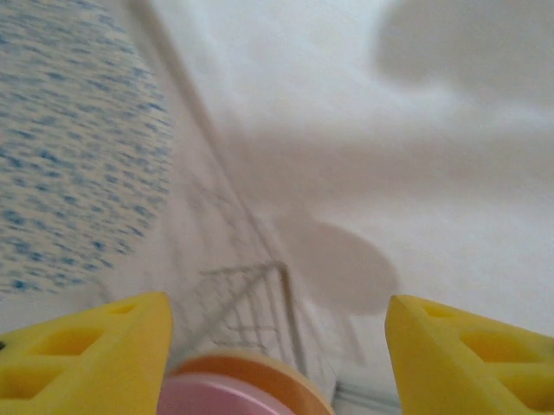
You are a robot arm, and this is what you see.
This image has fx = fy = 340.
**Q: fingertip offset to the pink plate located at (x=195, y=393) in gripper frame? Answer in a sentence.**
For the tool tip to get to the pink plate, move it 7.2 cm to the left, 21.0 cm down and 10.2 cm forward.

